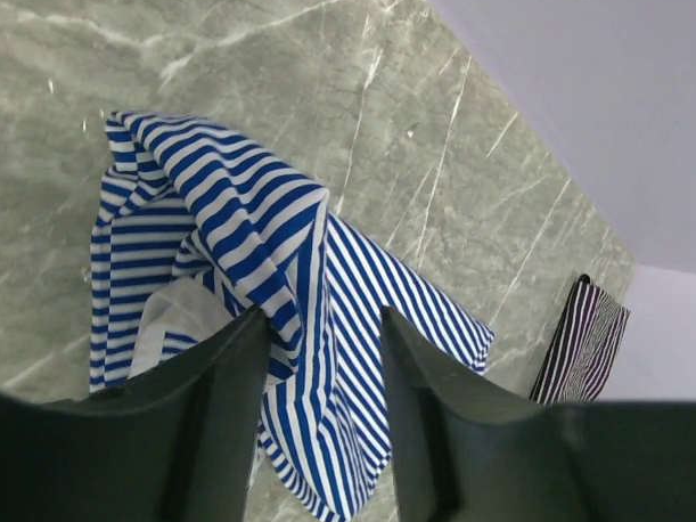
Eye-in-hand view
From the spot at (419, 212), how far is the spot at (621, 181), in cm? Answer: 29.4 centimetres.
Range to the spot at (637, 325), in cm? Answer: 75.7 centimetres.
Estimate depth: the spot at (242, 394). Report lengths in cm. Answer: 11.4 centimetres.
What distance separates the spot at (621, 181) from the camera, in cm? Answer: 51.9 centimetres.
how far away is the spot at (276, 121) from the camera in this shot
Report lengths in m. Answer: 0.282 metres.
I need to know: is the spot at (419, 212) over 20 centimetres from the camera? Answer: Yep.
